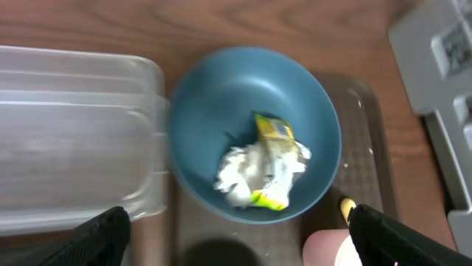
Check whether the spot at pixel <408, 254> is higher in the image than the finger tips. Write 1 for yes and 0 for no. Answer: 0
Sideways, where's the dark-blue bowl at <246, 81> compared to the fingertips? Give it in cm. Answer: 1.2 cm to the right
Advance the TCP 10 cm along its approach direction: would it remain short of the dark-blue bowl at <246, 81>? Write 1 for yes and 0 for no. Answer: 1
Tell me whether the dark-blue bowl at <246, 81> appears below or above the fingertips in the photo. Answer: above
